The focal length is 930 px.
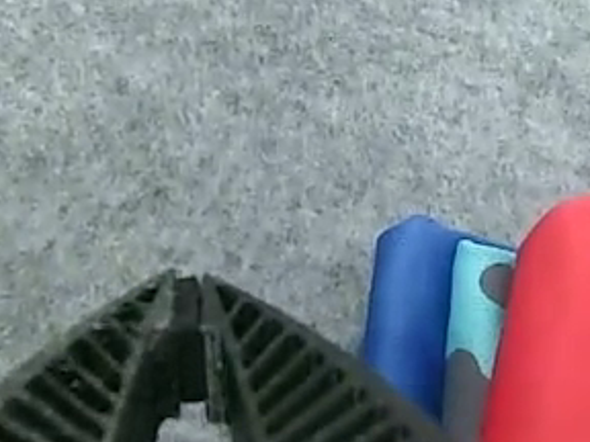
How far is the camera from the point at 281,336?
120mm

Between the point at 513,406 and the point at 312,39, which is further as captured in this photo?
the point at 312,39

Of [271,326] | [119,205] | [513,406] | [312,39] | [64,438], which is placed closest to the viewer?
[64,438]

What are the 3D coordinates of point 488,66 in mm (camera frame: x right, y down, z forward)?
(48, -39, 232)

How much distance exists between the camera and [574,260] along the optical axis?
177 millimetres

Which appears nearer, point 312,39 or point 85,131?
point 85,131

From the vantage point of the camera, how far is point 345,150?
214 mm

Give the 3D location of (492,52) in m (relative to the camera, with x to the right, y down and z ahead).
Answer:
(0.050, -0.042, 0.234)

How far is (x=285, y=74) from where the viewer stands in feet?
0.707

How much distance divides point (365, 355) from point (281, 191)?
0.040 metres

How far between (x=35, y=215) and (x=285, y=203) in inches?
2.12

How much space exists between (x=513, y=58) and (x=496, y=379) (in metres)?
0.094

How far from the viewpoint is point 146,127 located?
0.661 ft

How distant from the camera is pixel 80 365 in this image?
4.56 inches

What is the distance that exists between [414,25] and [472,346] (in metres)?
0.086

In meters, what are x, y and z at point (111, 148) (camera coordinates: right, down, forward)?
(-0.039, -0.016, 0.198)

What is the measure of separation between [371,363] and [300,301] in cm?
2.0

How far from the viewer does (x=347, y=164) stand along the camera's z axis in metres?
0.213

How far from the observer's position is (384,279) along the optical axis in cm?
19.8

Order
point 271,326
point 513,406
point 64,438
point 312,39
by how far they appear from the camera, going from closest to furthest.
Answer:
point 64,438 < point 271,326 < point 513,406 < point 312,39

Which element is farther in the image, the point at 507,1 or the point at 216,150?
the point at 507,1

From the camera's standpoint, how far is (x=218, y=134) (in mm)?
206

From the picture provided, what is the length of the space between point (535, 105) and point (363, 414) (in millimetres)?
147
